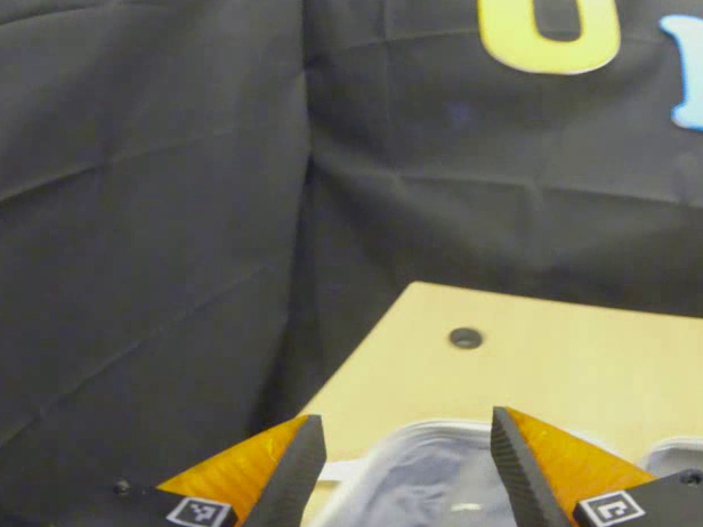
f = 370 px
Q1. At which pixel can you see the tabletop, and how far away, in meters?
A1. (645, 371), 0.402 meters

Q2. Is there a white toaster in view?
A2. no

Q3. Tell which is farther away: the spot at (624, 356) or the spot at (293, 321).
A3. spot at (293, 321)

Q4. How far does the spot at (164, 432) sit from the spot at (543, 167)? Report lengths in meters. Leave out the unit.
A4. 1.138

